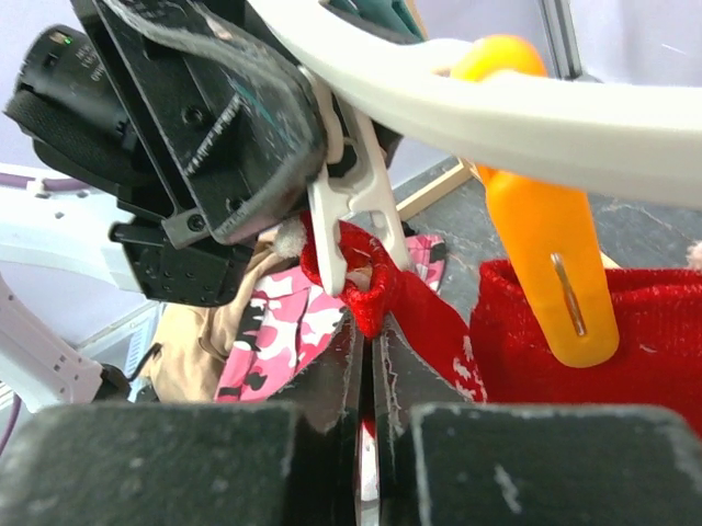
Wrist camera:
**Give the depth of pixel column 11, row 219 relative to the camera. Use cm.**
Approximately 29cm

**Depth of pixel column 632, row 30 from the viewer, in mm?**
Approximately 556mm

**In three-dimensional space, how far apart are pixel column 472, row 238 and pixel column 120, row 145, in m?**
Approximately 0.45m

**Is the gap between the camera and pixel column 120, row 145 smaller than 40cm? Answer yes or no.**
Yes

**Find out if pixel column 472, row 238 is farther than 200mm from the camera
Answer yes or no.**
Yes

